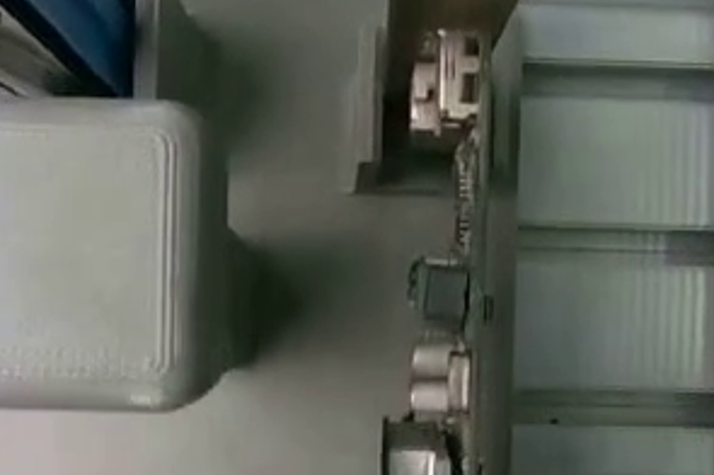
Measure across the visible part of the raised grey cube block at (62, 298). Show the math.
Physical span ≈ 2.8 cm
Endpoints: (62, 100), (62, 408)
Span in pixels = 408 − 100 = 308 px
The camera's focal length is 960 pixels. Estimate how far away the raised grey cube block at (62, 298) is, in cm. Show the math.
Distance from the camera = focal length × physical span ÷ span in pixels = 960 × 2.8 ÷ 308 = 8.7 cm
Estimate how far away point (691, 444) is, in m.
0.23
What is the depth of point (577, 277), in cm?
23.2
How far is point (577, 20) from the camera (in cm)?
23.0
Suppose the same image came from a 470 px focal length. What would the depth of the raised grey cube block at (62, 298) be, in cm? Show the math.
Distance from the camera = focal length × physical span ÷ span in pixels = 470 × 2.8 ÷ 308 = 4.3 cm
